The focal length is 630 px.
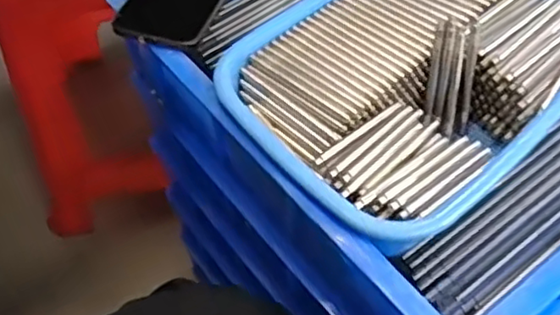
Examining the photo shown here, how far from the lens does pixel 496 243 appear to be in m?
0.448

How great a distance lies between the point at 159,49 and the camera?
0.474m

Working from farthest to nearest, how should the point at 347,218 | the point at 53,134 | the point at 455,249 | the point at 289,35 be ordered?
1. the point at 53,134
2. the point at 289,35
3. the point at 455,249
4. the point at 347,218

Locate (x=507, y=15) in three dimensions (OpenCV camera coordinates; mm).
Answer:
(179, -113, 499)

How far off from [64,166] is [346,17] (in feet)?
1.643

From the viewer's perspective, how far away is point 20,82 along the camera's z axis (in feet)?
2.454

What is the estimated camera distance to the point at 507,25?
1.622ft

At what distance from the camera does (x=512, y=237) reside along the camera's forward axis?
45.1 centimetres

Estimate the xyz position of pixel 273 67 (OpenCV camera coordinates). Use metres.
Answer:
(-0.006, -0.069, 0.471)

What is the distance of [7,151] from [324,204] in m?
0.725

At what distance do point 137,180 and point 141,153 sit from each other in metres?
0.041

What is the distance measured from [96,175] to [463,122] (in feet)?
1.804

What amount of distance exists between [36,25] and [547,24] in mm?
521

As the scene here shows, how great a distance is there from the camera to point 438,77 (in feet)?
1.586

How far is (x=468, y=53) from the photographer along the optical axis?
474 mm

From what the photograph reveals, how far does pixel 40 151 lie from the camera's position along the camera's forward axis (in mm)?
825

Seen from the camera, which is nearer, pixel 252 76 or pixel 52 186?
pixel 252 76

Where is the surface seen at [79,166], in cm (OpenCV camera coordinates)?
(-27.7, 1.2, 85.1)

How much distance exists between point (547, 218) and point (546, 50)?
0.124 m

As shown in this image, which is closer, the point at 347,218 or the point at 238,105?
the point at 347,218

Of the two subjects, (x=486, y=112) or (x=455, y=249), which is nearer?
(x=455, y=249)

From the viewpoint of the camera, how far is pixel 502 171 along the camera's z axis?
0.398 m

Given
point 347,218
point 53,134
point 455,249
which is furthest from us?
point 53,134
